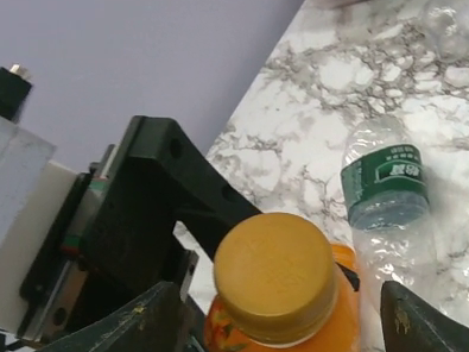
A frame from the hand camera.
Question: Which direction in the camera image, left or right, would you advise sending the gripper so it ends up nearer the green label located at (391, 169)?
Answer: right

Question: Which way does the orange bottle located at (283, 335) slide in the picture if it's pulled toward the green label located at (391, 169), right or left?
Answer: right

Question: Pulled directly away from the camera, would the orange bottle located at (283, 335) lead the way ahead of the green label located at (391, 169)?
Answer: no

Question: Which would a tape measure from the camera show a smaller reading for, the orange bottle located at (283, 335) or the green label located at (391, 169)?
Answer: the orange bottle

